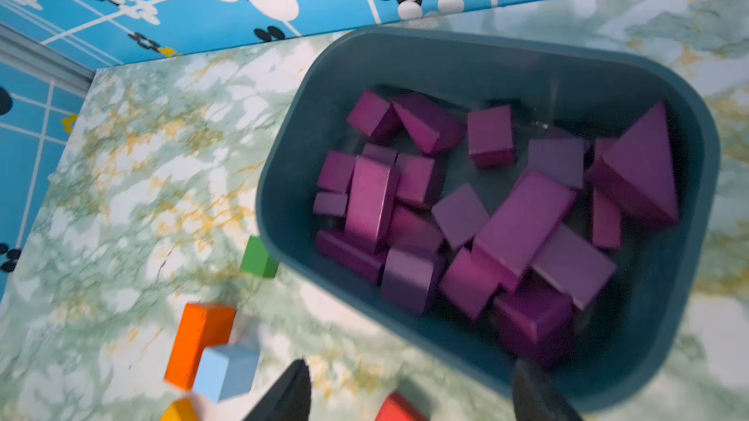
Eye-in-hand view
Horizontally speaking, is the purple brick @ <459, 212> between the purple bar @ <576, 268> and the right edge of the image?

no

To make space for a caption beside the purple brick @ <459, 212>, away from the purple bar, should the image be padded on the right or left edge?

left

